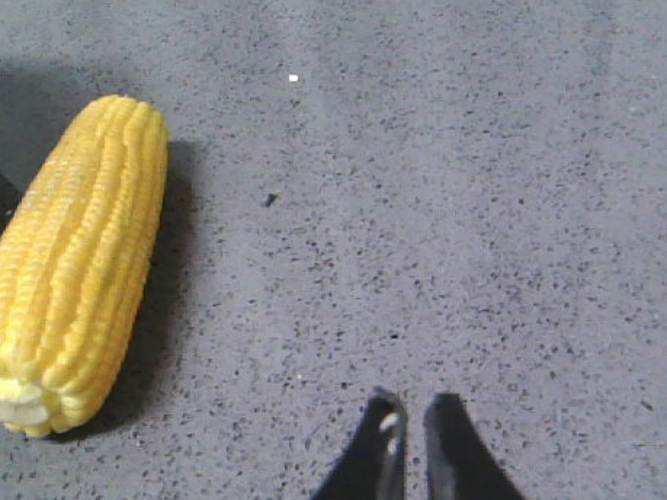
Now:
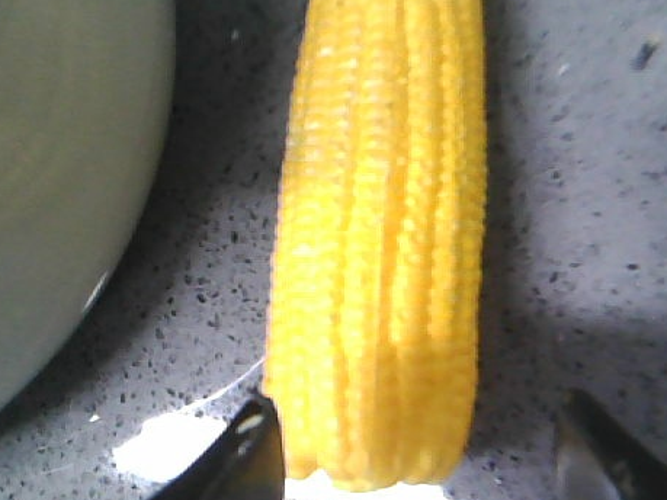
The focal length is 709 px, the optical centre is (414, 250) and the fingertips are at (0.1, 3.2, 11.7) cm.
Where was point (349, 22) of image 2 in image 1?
[68, 148]
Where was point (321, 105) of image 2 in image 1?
[39, 184]
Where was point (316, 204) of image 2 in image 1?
[21, 222]
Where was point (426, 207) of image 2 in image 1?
[96, 226]
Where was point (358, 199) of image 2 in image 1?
[48, 216]
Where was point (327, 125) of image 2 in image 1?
[40, 190]
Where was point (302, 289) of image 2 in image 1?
out of view
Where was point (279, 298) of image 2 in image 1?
out of view
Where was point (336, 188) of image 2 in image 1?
[36, 213]
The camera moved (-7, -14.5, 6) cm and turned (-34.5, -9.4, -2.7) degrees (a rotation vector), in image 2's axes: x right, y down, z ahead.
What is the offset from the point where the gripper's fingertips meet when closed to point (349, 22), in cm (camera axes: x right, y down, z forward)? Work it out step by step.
In image 1: (68, 148)
Lens distortion: small
With the camera's turn undone = (68, 148) rotated by (34.5, 9.4, 2.7) degrees = (135, -392)
Disparity in y = -392 − 22 = -414 px
Pixels from centre = -392 − 250 = -642 px
Depth = (focal length × move down − pixels from centre × move ahead) / disparity = (709 × (-14.5) − (-642) × 6) / (-414) = (-10280.5 − (-3852)) / (-414) = -6428.5 / (-414) = 15.5 cm
Right of the camera = (x − centre x) × depth / focal length = (349 − 414) × 15.5 / 709 = -1.4 cm
Down from the camera = (y − centre y) × depth / focal length = (22 − 250) × 15.5 / 709 = -5.0 cm
Offset = (right, down, depth) − fingertips = (-1.4, -5.0, 15.5) − (0.1, 3.2, 11.7) = (-1.5, -8.2, 3.8) cm
Between the fingers? no
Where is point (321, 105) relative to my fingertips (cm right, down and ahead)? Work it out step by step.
In image 1: (39, 184)
Lens distortion: small
With the camera's turn undone = (39, 184) rotated by (34.5, 9.4, 2.7) degrees = (112, -333)
Disparity in y = -333 − 105 = -438 px
Pixels from centre = -333 − 250 = -583 px
Depth = (focal length × move down − pixels from centre × move ahead) / disparity = (709 × (-14.5) − (-583) × 6) / (-438) = (-10280.5 − (-3498)) / (-438) = -6782.5 / (-438) = 15.5 cm
Right of the camera = (x − centre x) × depth / focal length = (321 − 414) × 15.5 / 709 = -2.0 cm
Down from the camera = (y − centre y) × depth / focal length = (105 − 250) × 15.5 / 709 = -3.2 cm
Offset = (right, down, depth) − fingertips = (-2.0, -3.2, 15.5) − (0.1, 3.2, 11.7) = (-2.1, -6.4, 3.8) cm
Between the fingers? no
